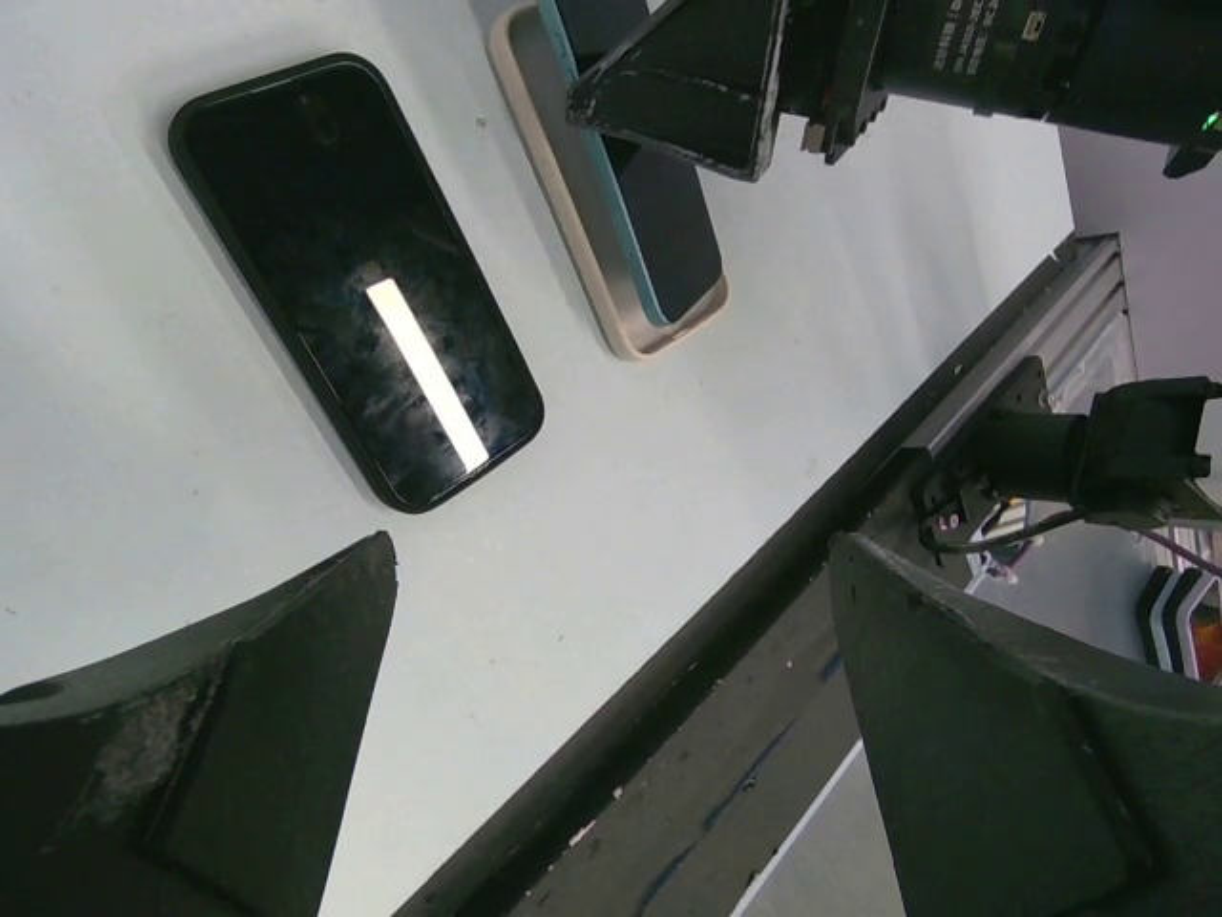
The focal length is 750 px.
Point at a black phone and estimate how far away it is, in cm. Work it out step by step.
Position in the image: (302, 167)
Edge pixels: (255, 81), (486, 472)
Size in pixels = sqrt((486 - 255)^2 + (472 - 81)^2) = 454 px
Actual size ≈ 15.0 cm
Depth = focal length * actual size / size in pixels = 750 * 15.0 / 454 = 24.8 cm
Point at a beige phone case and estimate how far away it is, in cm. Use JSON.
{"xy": [520, 48], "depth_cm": 29.0}
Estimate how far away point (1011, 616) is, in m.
0.097
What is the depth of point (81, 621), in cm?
21.9
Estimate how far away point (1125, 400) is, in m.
0.461
